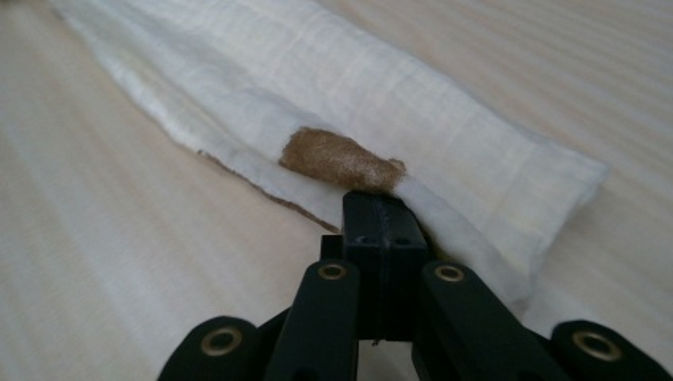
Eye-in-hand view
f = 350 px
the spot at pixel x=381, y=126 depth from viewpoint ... 134 millimeters
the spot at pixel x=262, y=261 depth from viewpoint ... 115 millimeters
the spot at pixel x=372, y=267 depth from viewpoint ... 74 millimeters
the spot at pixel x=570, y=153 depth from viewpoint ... 116 millimeters
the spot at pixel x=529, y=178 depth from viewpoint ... 96 millimeters
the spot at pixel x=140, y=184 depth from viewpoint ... 131 millimeters
